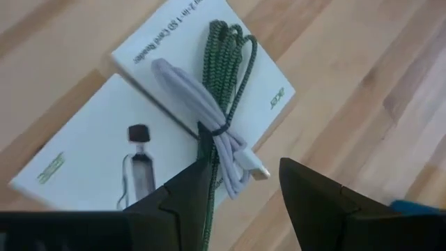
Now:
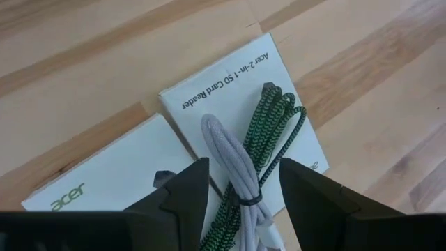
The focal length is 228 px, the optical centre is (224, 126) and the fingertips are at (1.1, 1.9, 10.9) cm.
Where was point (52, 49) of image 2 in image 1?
out of view
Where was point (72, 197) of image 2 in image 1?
[55, 167]
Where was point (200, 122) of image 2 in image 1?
[151, 68]
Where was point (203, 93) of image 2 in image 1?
[151, 45]
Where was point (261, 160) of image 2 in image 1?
[223, 94]
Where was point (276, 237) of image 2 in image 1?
[252, 157]
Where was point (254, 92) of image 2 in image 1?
[202, 32]
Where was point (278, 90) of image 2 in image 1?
[223, 24]
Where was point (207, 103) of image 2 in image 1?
[158, 53]
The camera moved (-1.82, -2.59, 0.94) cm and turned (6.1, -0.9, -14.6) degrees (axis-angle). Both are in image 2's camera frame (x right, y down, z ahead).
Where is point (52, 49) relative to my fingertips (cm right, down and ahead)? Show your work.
Same point in image 1: out of view, so can't triangulate
Estimated depth ≈ 12.4 cm
Right of the camera ≈ -9.5 cm
Down from the camera ≈ -4.3 cm
Offset = (right, down, depth) - fingertips = (-9.5, -4.3, 12.4) - (1.1, 1.9, 10.9) = (-10.6, -6.2, 1.5) cm
Between the fingers? no
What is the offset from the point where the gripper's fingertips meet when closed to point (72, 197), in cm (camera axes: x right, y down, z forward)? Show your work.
Same point in image 1: (55, 167)
Lens distortion: small
Corrected for the turn = (55, 167) rotated by (-6.1, 0.9, 14.6) degrees = (50, 148)
Disparity in y = 148 - 197 = -49 px
Pixels from centre = 148 - 126 = 22 px
Depth = (focal length · move down - pixels from centre · move ahead) / disparity = (228 · (-2.59) - 22 · 0.94) / (-49) = (-590.52 - 20.68) / (-49) = -611.2 / (-49) = 12.5 cm
Right of the camera = (x - centre x) · depth / focal length = (72 - 224) · 12.5 / 228 = -8.3 cm
Down from the camera = (y - centre y) · depth / focal length = (197 - 126) · 12.5 / 228 = 3.9 cm
Offset = (right, down, depth) - fingertips = (-8.3, 3.9, 12.5) - (1.1, 1.9, 10.9) = (-9.4, 2.0, 1.6) cm
Between the fingers? no
